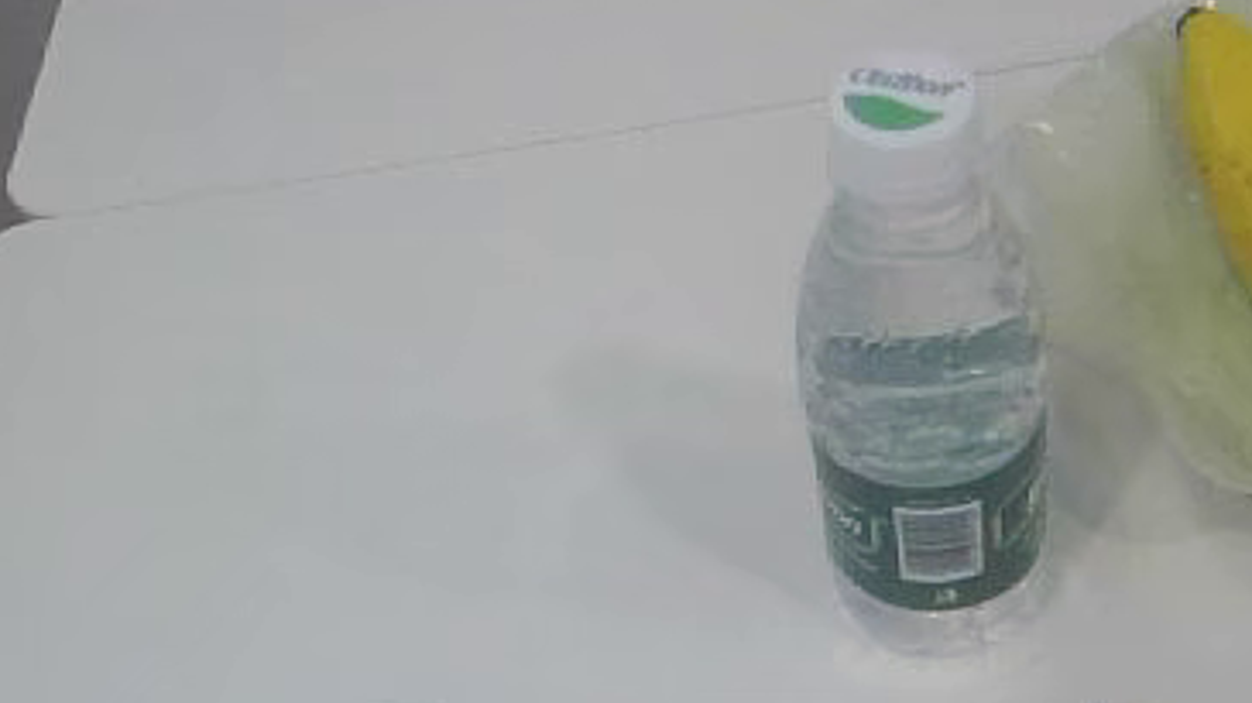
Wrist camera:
The bottle has a width of 5 cm.
Along the camera's viewing axis, the bottle is 36 cm out.
The estimated width of the white cap is 3 cm.
